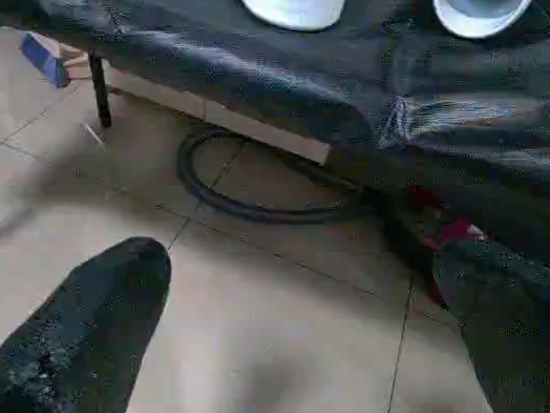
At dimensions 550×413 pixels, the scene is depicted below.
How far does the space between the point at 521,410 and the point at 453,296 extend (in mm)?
28

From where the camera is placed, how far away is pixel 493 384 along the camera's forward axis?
0.08 metres

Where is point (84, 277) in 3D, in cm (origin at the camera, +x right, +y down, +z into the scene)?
(-3.6, 1.4, 7.9)

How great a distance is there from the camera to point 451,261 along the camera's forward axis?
9.7 cm

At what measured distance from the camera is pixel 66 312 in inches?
2.70

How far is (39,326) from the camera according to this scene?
0.215 feet

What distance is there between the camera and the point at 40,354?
0.195ft

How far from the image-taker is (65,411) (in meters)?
0.06

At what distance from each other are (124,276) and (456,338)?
98.2cm

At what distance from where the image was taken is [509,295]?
76 millimetres

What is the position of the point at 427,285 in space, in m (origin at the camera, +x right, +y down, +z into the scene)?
(0.367, 0.191, 0.999)

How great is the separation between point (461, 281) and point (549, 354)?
27 millimetres

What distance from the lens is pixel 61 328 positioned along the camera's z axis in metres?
0.07
